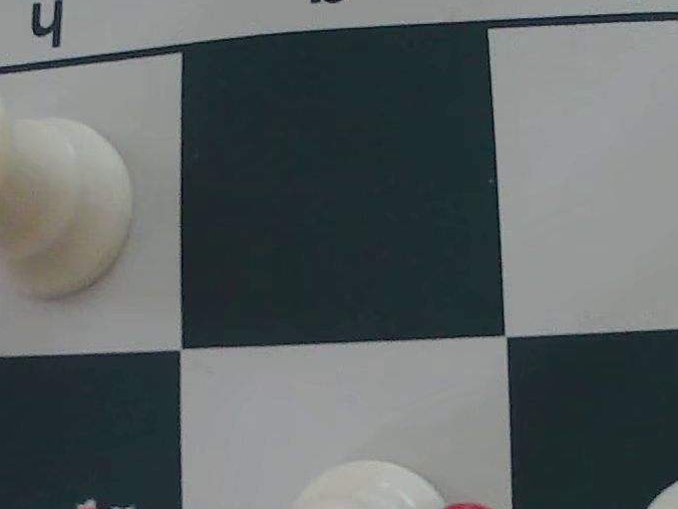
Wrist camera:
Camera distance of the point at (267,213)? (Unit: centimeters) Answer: About 14.4 centimeters
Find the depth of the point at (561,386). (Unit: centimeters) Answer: About 13.5 centimeters
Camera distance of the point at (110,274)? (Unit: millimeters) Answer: About 146 millimeters
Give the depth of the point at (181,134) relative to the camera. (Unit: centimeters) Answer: About 14.8 centimeters
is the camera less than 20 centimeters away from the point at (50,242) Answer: Yes
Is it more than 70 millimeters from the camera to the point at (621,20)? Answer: Yes
